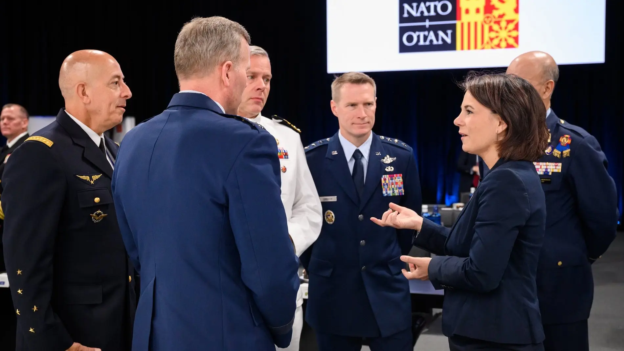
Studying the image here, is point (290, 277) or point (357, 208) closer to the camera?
point (290, 277)

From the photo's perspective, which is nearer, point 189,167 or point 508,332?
point 189,167

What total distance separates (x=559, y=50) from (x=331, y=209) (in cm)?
503

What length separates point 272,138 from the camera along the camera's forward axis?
1.34m

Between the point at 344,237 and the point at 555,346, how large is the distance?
37.1 inches

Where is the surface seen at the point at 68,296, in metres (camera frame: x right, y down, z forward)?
(-0.82, 0.41, 1.80)

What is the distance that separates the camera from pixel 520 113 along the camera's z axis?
1.63m

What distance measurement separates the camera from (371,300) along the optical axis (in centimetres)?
227

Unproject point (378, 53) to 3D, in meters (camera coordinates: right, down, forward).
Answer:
(0.86, -1.57, 6.87)

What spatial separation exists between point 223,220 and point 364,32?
5.94m

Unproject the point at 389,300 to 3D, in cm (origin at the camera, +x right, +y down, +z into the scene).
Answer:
(33, 54, 229)

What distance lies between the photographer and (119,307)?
1883 mm

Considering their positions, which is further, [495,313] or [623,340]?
[623,340]

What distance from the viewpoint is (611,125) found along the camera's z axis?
8.89 metres

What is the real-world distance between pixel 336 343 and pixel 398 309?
32 cm

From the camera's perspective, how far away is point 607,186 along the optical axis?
2088 mm

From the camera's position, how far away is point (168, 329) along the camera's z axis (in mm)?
1305

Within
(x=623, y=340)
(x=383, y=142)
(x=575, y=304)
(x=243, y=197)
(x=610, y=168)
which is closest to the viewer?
(x=243, y=197)

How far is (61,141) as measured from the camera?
6.11 feet

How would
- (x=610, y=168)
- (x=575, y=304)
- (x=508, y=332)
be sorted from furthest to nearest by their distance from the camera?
(x=610, y=168), (x=575, y=304), (x=508, y=332)

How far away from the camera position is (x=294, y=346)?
7.14 feet

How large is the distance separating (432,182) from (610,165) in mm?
2970

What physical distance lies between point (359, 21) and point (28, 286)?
584 centimetres
